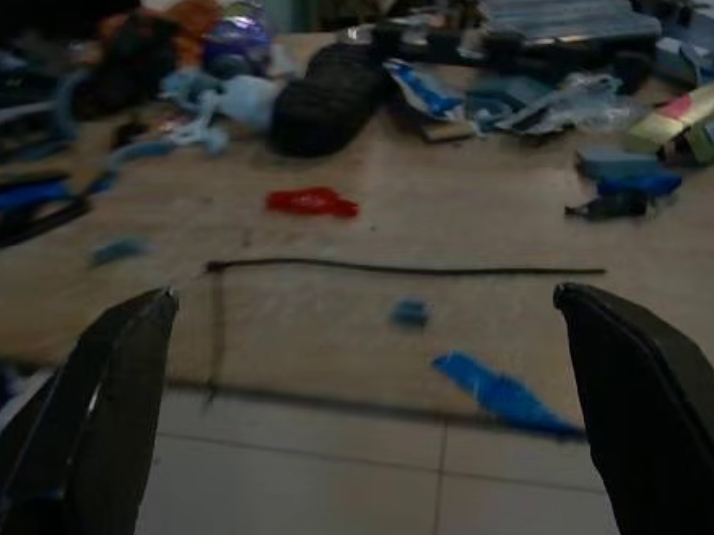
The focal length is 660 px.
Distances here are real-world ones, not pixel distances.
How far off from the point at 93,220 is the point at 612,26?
47.5cm

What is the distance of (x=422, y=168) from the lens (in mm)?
479

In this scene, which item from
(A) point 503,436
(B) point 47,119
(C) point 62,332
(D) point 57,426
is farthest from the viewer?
(B) point 47,119

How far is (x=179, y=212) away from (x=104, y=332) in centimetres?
37.9

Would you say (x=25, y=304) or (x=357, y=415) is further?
(x=25, y=304)

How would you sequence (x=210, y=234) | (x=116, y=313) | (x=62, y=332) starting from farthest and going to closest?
(x=210, y=234) → (x=62, y=332) → (x=116, y=313)

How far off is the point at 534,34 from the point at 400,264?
1.082ft

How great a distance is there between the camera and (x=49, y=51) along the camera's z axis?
1.991 ft

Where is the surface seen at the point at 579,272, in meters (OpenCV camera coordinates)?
(0.118, 0.002, 0.360)

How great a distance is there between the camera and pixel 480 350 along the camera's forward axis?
316 mm

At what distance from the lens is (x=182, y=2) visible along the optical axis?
0.707m

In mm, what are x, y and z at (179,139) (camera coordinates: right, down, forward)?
(-148, -108, 539)

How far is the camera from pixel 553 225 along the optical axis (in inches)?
15.87

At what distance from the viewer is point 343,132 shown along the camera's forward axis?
0.517 metres

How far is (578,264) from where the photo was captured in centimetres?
36.7

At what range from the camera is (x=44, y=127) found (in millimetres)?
562

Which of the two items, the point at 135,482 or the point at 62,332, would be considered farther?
the point at 62,332

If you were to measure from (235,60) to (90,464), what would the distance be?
607 mm

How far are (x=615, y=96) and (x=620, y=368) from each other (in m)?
0.513

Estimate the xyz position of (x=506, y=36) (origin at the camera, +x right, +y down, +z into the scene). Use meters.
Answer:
(0.131, -0.203, 0.574)

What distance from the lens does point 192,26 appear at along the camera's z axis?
2.206 feet

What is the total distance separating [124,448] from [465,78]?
0.532 meters

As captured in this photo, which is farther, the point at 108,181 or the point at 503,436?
the point at 108,181
